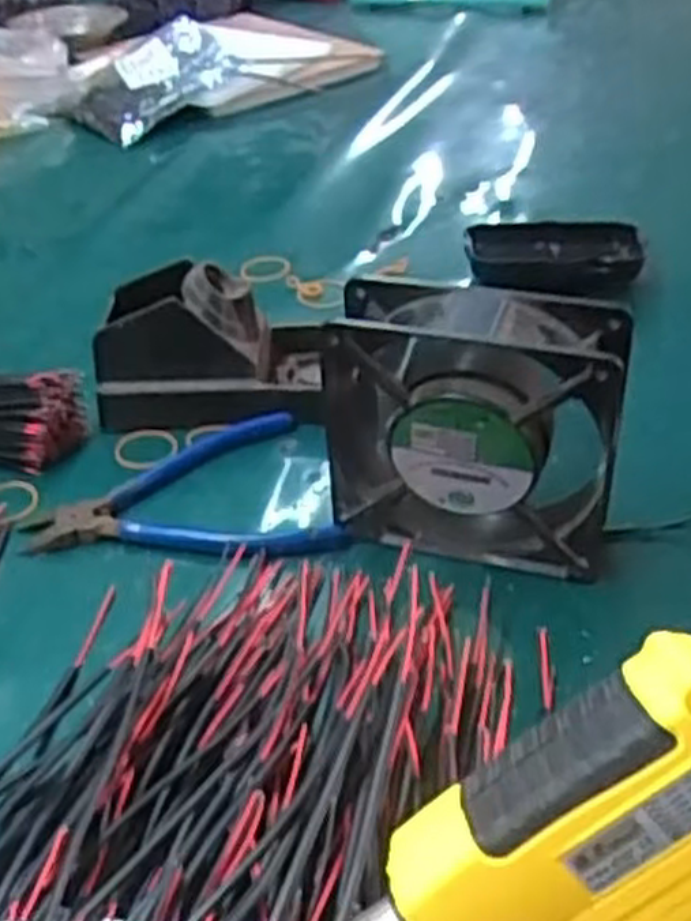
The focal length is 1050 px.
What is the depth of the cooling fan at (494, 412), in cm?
44.6
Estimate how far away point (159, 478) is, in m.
0.51
